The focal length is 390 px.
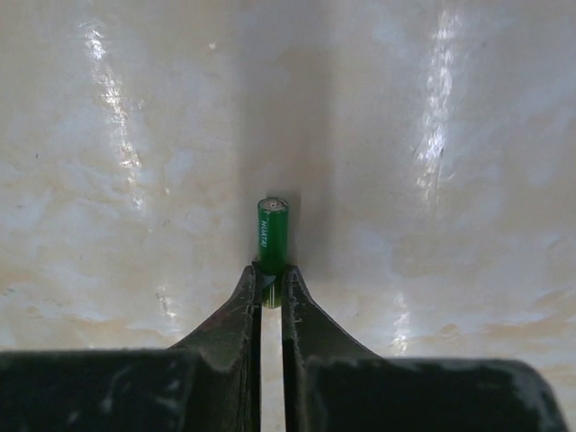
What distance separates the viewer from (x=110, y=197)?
0.140m

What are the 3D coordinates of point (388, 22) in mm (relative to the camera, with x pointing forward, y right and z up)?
(103, 27, 51)

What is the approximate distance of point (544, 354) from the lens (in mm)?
161

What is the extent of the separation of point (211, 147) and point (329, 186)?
0.041 m

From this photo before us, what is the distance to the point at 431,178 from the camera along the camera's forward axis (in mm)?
125

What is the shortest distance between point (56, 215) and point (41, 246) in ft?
0.063

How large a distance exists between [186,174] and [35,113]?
52mm

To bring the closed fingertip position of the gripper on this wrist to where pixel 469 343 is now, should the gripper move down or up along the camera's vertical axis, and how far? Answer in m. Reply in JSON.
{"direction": "down", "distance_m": 0.032}

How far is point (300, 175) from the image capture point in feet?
0.423

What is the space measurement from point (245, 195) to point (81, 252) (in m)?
0.075

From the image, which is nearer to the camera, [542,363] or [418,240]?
[418,240]

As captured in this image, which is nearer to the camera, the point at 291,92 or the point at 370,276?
the point at 291,92

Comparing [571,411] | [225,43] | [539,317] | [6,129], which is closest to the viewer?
[225,43]

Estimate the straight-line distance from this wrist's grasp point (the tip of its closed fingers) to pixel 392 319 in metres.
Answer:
0.053

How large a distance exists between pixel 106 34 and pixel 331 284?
11.3 centimetres

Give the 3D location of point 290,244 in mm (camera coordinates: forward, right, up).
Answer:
(144, 1, -10)

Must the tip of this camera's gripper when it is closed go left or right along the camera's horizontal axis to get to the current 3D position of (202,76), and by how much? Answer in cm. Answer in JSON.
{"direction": "left", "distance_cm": 2.1}

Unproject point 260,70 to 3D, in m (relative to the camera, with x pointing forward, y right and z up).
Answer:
(0.113, -0.008, 0.042)

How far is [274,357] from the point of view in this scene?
0.105m

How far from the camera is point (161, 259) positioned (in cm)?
15.3

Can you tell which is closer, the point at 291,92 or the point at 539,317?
the point at 291,92

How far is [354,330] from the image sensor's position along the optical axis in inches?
6.46

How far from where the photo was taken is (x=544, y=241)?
13.3cm

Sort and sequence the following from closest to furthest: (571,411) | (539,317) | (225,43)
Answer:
(225,43), (539,317), (571,411)

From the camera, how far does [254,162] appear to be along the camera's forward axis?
0.128 m

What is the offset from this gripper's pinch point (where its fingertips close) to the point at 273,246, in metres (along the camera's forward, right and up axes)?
(-0.013, 0.000, 0.011)

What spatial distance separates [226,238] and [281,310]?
54 mm
